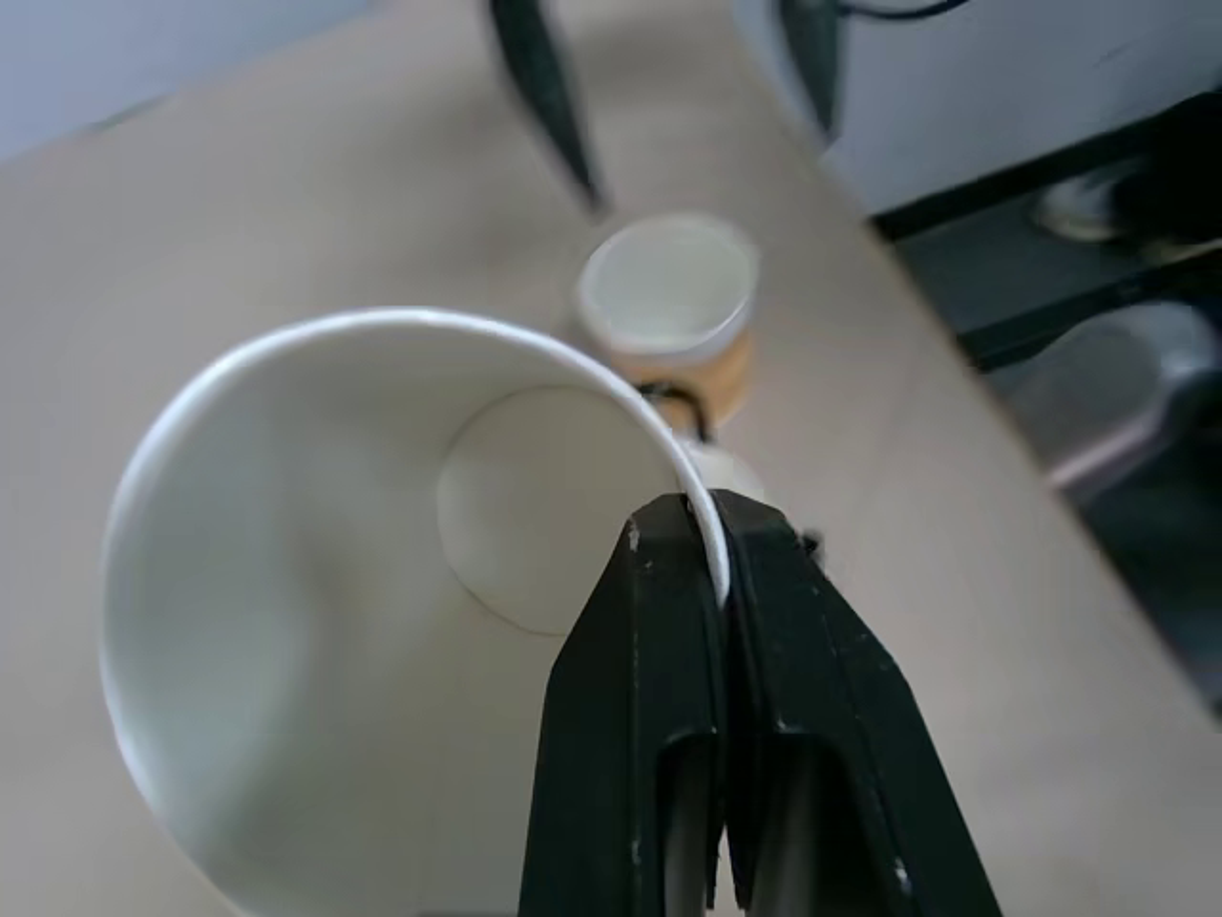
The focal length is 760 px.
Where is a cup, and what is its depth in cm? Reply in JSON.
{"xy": [669, 285], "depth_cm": 31.6}
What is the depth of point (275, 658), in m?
0.10
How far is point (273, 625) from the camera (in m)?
0.10
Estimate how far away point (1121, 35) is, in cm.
94.9
